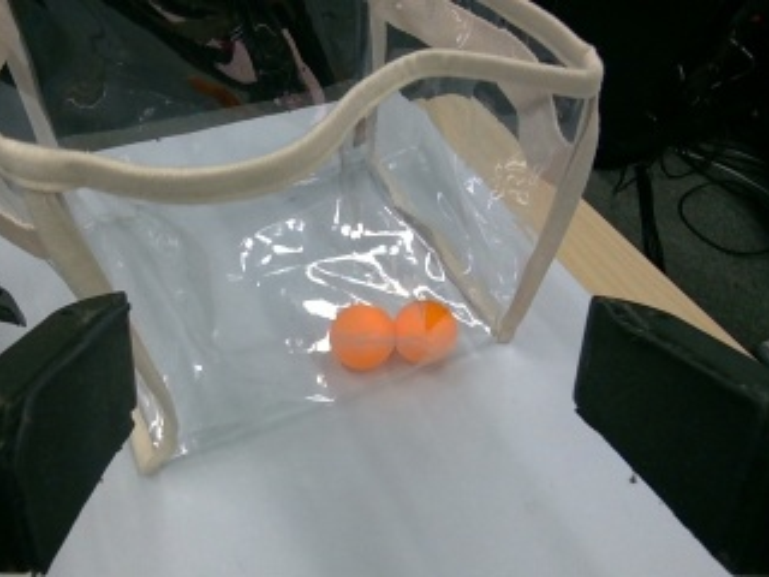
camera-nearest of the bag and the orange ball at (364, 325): bag
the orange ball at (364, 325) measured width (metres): 0.038
